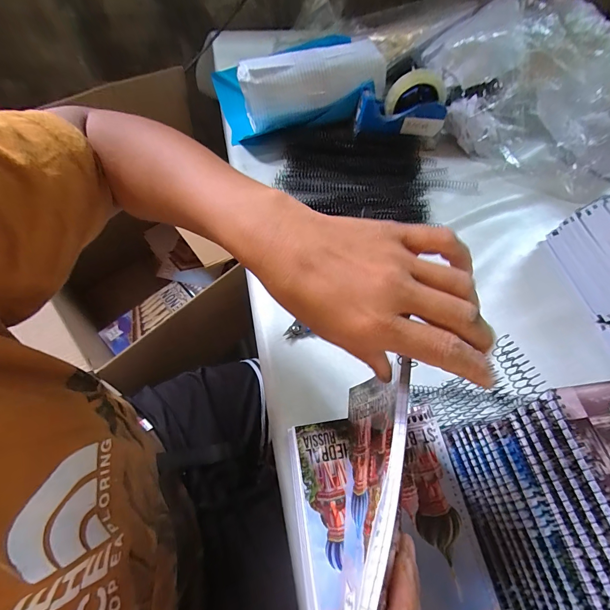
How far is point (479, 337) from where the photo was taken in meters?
0.176

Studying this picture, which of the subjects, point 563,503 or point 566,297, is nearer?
point 563,503

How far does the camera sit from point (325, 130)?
58.0 cm

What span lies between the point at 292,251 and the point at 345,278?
3.2cm

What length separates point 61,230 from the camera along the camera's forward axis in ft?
0.693

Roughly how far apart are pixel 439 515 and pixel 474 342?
0.697ft

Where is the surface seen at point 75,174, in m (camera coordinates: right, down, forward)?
(-0.153, -0.087, 0.218)

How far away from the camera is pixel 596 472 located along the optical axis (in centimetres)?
21.2

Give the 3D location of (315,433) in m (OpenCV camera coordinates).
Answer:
(0.010, 0.126, 0.321)

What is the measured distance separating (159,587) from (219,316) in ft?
1.301

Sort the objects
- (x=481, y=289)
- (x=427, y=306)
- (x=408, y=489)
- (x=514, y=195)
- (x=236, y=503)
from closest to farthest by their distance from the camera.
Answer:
(x=427, y=306) < (x=408, y=489) < (x=236, y=503) < (x=481, y=289) < (x=514, y=195)

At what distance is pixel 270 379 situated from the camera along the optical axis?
40.5 cm

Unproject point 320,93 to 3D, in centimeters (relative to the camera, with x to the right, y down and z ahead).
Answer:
(2.6, -36.6, 56.7)

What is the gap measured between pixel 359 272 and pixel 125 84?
659 mm

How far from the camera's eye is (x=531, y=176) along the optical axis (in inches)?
23.13

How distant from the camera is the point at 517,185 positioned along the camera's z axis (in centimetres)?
59.2

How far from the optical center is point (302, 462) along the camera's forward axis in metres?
0.307

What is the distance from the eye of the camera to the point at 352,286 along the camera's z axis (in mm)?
168

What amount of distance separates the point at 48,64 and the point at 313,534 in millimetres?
1266

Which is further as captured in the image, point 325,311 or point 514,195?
point 514,195

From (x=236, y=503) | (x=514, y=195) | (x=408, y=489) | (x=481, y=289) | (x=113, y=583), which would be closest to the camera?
(x=113, y=583)

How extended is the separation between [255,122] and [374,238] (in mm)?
524

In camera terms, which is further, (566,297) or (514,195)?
(514,195)
